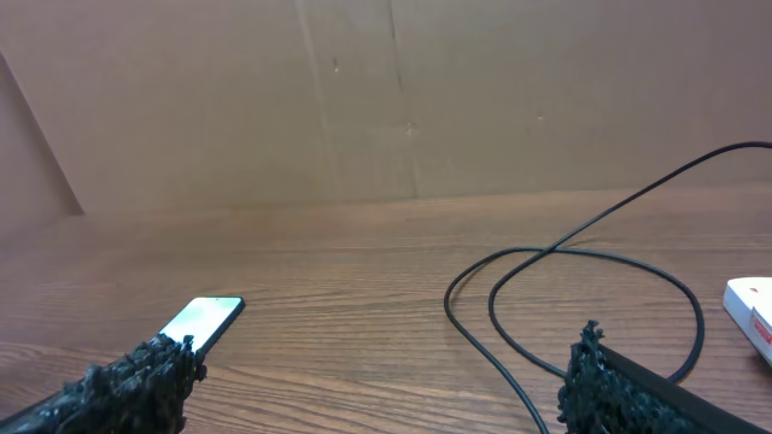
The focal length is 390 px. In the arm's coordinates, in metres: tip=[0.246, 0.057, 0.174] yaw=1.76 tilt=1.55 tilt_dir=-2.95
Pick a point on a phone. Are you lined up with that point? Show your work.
Phone: pixel (208, 315)
Where the gripper would land if it went straight down: below the image
Error right in the image ≈ -0.234 m
Error up in the image ≈ 0.278 m
Image right, in the arm's axes = (cos(yaw), sin(yaw)) = (cos(1.76), sin(1.76)) = (-0.188, 0.982)
Image up, in the arm's axes = (-sin(yaw), cos(yaw)) = (-0.982, -0.188)
Move = error right × image right + error up × image up = -0.234 × (-0.188, 0.982) + 0.278 × (-0.982, -0.188) = (-0.229, -0.282) m
Target = tip + move = (0.246, 0.057) + (-0.229, -0.282) = (0.017, -0.225) m
Length of the move = √((-0.229)² + (-0.282)²) = 0.363 m
Lined up (within 0.02 m)? 0.363 ≥ 0.02, so no
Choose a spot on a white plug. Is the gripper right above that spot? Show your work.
White plug: pixel (749, 289)
Where the gripper would land if it went straight down: below the image
Error right in the image ≈ 0.267 m
Error up in the image ≈ 0.184 m
Image right, in the arm's axes = (cos(yaw), sin(yaw)) = (cos(1.76), sin(1.76)) = (-0.188, 0.982)
Image up, in the arm's axes = (-sin(yaw), cos(yaw)) = (-0.982, -0.188)
Move = error right × image right + error up × image up = 0.267 × (-0.188, 0.982) + 0.184 × (-0.982, -0.188) = (-0.231, 0.228) m
Target = tip + move = (0.246, 0.057) + (-0.231, 0.228) = (0.015, 0.285) m
Length of the move = √((-0.231)² + 0.228²) = 0.325 m
Lined up (within 0.02 m)? 0.325 ≥ 0.02, so no
